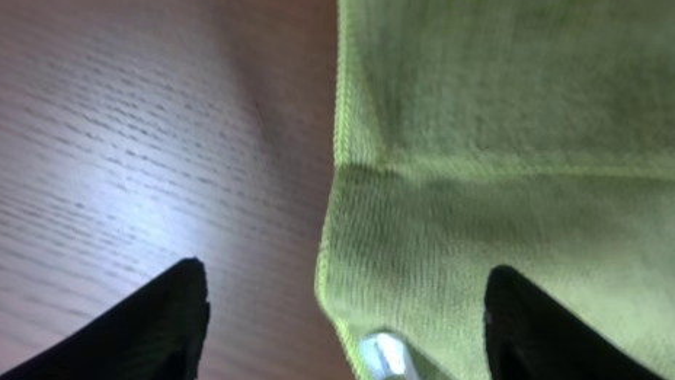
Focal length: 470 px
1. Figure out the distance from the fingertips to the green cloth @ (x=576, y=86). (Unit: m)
0.108 m
